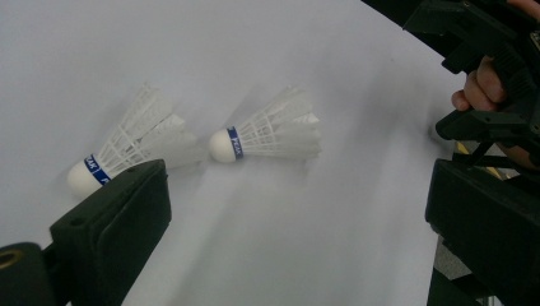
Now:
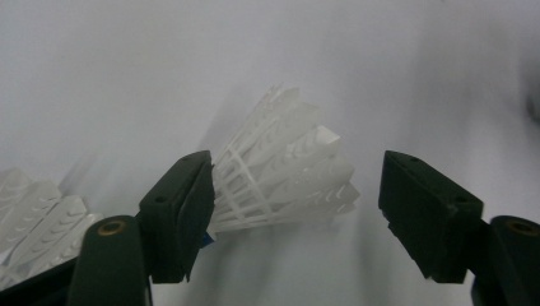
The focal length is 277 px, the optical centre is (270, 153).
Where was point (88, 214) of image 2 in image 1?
[175, 128]
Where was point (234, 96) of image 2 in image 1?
[260, 86]
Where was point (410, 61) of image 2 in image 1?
[365, 90]
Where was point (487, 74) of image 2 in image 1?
[409, 107]
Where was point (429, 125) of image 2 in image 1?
[369, 127]
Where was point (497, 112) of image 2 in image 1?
[410, 129]
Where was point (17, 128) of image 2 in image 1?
[138, 75]
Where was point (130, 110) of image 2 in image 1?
[201, 79]
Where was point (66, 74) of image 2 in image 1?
[166, 52]
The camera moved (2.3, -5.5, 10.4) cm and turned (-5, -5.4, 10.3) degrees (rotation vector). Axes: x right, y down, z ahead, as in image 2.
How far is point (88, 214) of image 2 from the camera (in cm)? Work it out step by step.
Match in image 1: (175, 128)
Lens distortion: small
Without the rotation = (175, 128) rotated by (5, 5.4, -10.3) degrees = (198, 119)
Parallax in x = 198 − 88 = 110 px
Pixels from centre = 198 − 270 = -72 px
Depth = (focal length × move right − pixels from centre × move ahead) / parallax = (277 × 2.3 − (-72) × 10.4) / 110 = (637.1 − (-748.8)) / 110 = 1385.9 / 110 = 12.6 cm
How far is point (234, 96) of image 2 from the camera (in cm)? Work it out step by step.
Match in image 1: (260, 86)
Lens distortion: small
Without the rotation = (260, 86) rotated by (5, 5.4, -10.3) degrees = (272, 61)
Parallax in x = 272 − 234 = 38 px
Pixels from centre = 272 − 270 = 2 px
Depth = (focal length × move right − pixels from centre × move ahead) / parallax = (277 × 2.3 − 2 × 10.4) / 38 = (637.1 − 20.8) / 38 = 616.3 / 38 = 16.2 cm
